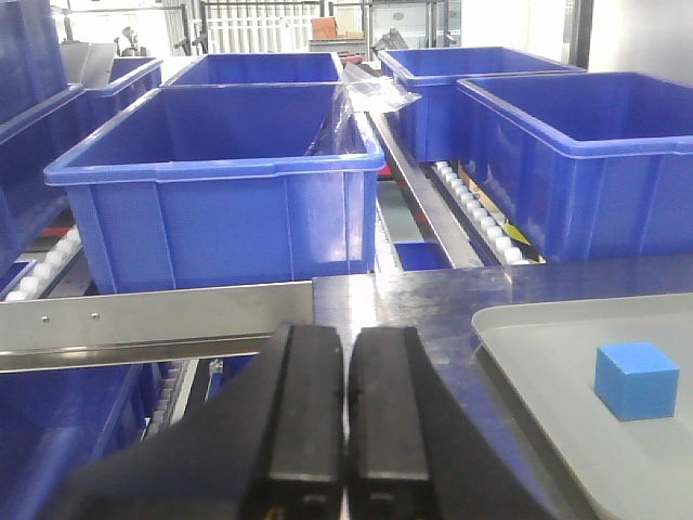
1. How far off is the spot at pixel (367,195) from whoever took this picture? Measure in inches.
About 23.3in from the camera.
2. How far does the camera sit from the spot at pixel (449,94)? Measure in inches.
39.7in, roughly.
3. What's the distance from my viewpoint to the spot at pixel (466,489)? Measure in inches.
Approximately 2.7in.
4. depth from camera for the spot at pixel (506,335)
Measure in inches.
Maybe 17.7in.
5. Looking at this photo, is the spot at pixel (68,391) or the spot at pixel (383,442) farther from where the picture was taken?
The spot at pixel (68,391).
